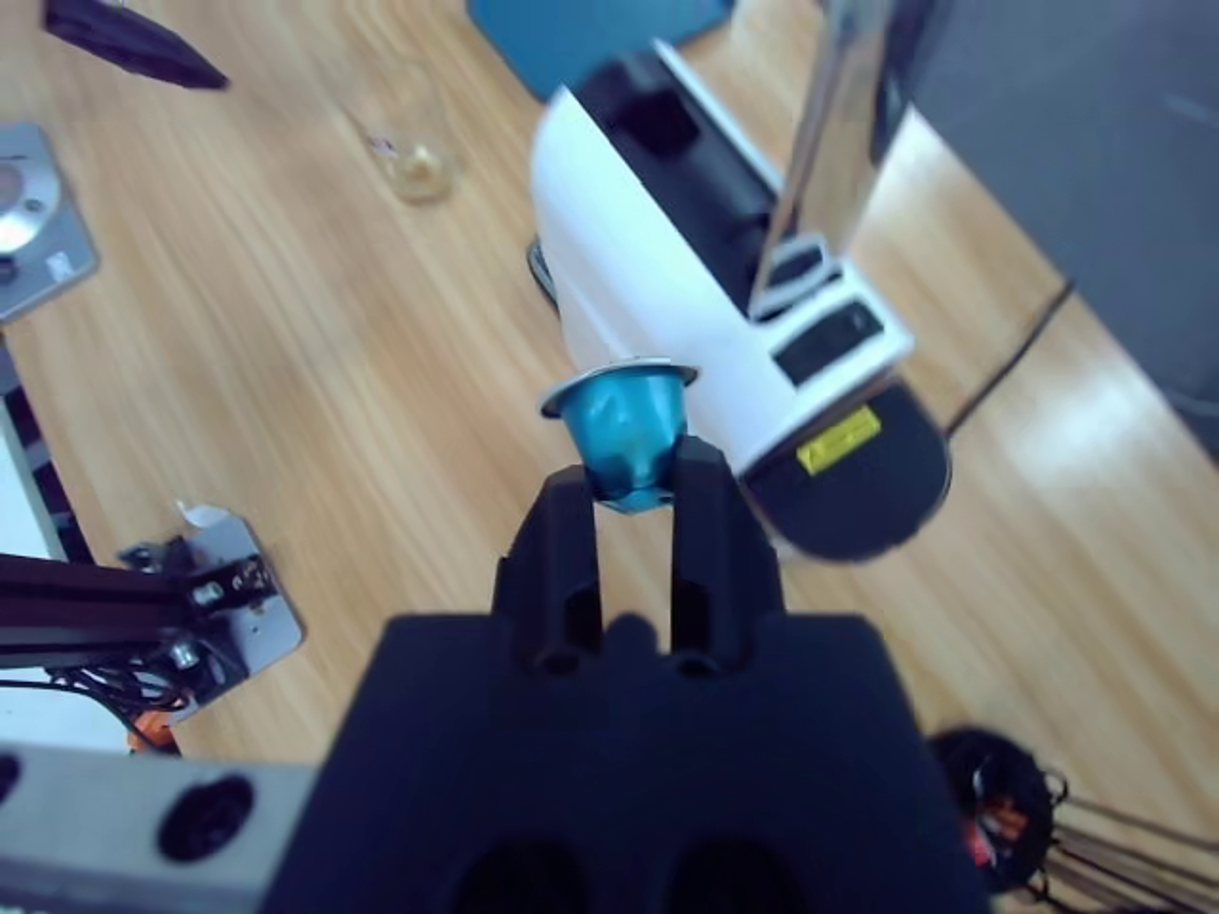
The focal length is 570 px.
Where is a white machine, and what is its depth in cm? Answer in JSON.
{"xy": [667, 229], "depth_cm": 24.9}
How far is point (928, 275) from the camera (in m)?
0.50
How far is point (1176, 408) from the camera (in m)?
1.33
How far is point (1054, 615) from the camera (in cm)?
43.6
